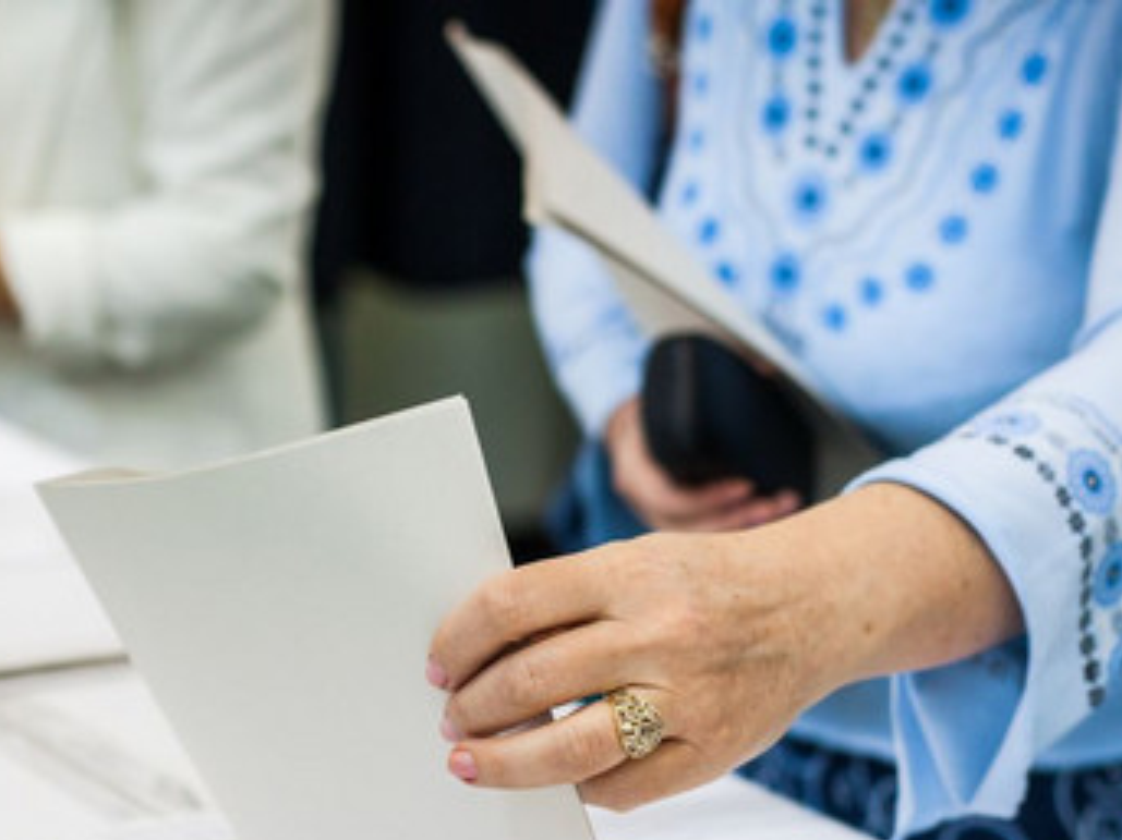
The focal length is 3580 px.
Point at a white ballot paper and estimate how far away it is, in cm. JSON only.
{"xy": [361, 740], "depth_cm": 125.2}
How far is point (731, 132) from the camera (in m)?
1.659
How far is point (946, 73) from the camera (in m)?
1.559
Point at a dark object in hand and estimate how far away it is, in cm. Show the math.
Location: (724, 420)
Edge pixels: (649, 370), (816, 482)
Apparent size = sqrt((816 - 649)^2 + (482 - 370)^2) = 201 px
Actual size: about 9.0 cm
Distance = focal length * actual size / apparent size = 3580 * 9.0 / 201 = 160.3 cm
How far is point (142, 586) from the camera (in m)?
1.277
